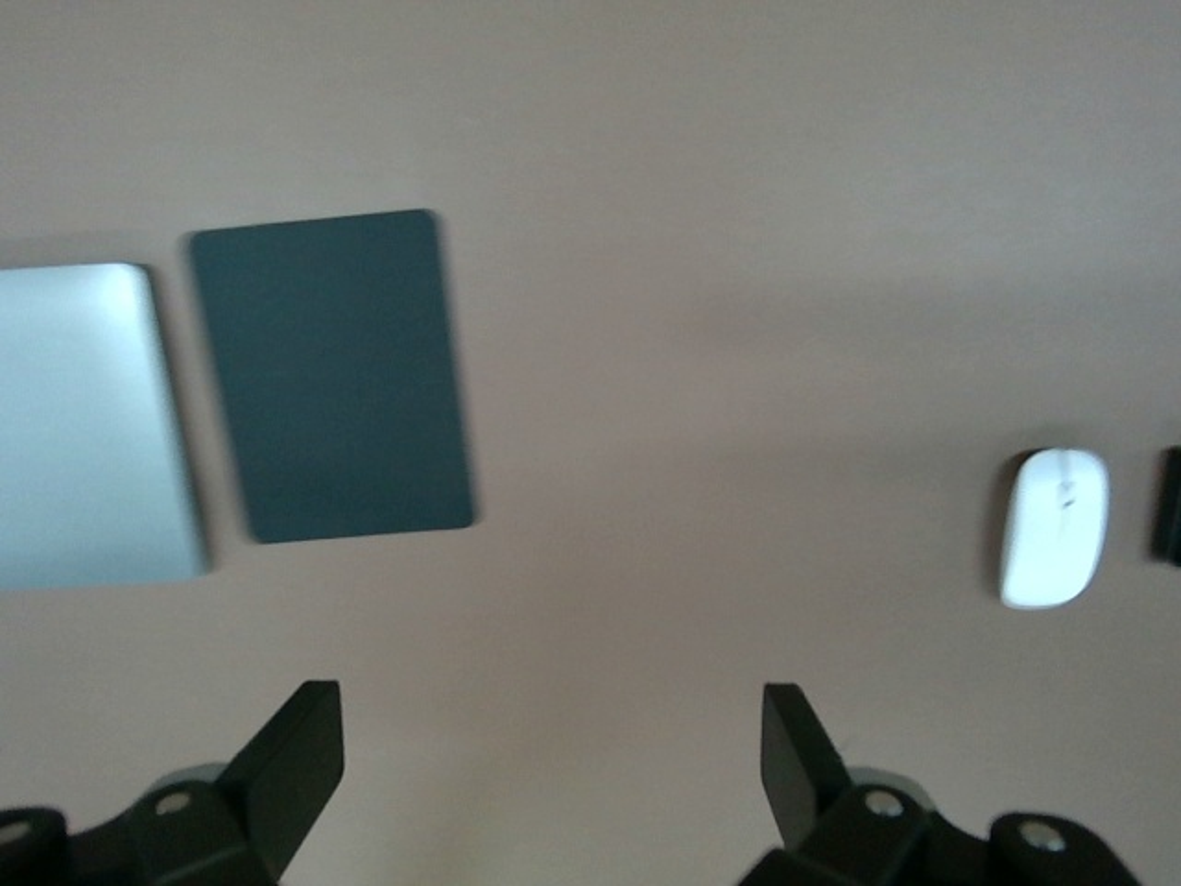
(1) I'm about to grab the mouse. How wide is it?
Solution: approximately 6.4 centimetres
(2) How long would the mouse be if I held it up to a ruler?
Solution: approximately 11.1 centimetres
